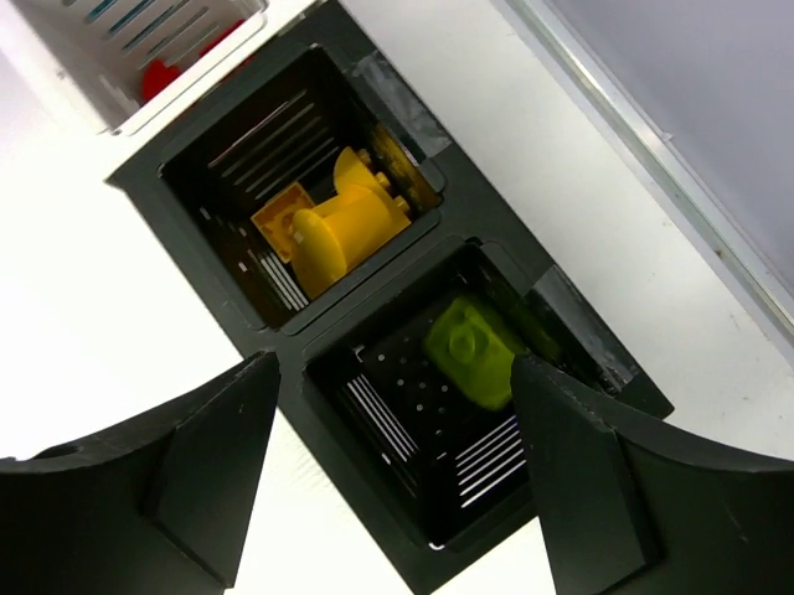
Which way is the lime green lego, left or right of the gripper jaws?

The lime green lego lies to the gripper's right.

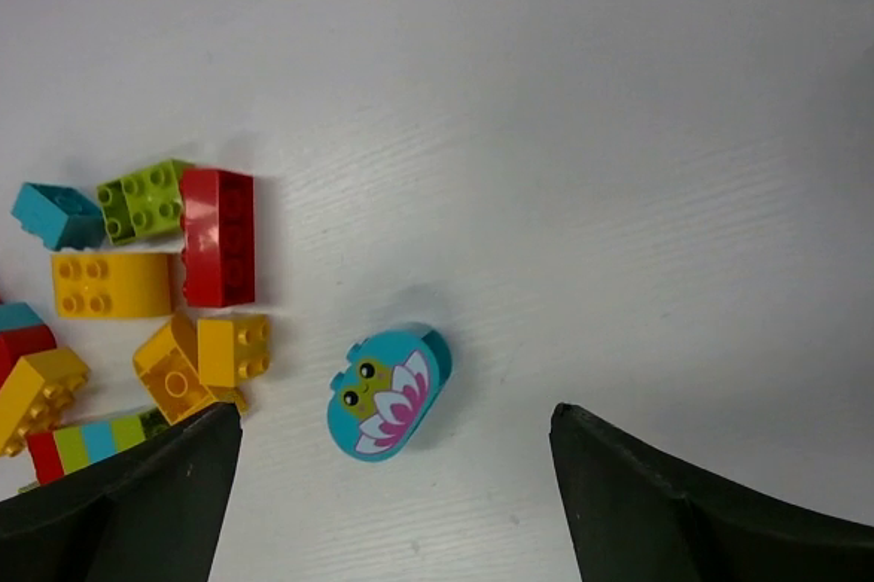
Which way is the yellow curved brick at (94, 285), left or right of the gripper jaws?

The yellow curved brick at (94, 285) lies to the gripper's left.

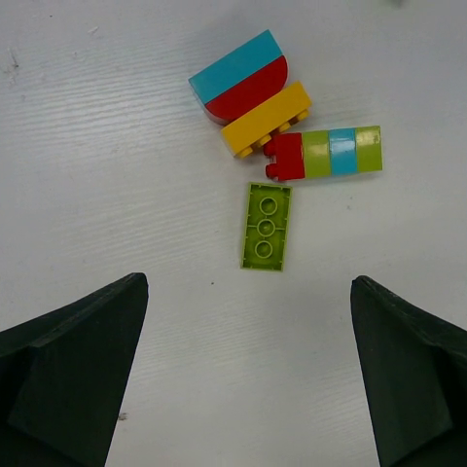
Which way is the narrow green brick at (269, 199), left or right of the gripper jaws?

The narrow green brick at (269, 199) lies to the gripper's right.

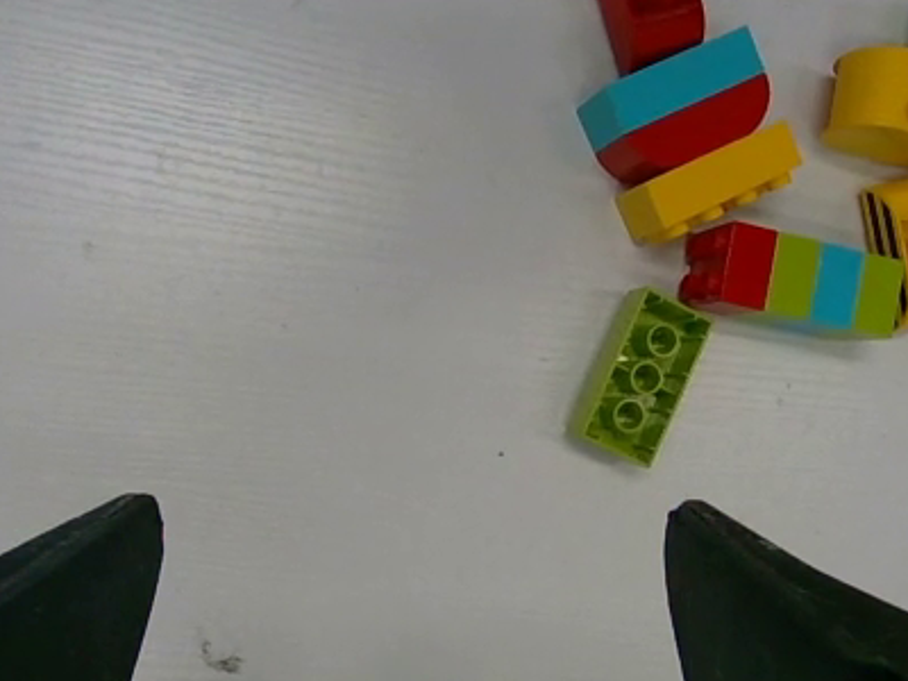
Which way is the yellow brick at (686, 198), left or right of the gripper jaws?

The yellow brick at (686, 198) lies to the gripper's right.

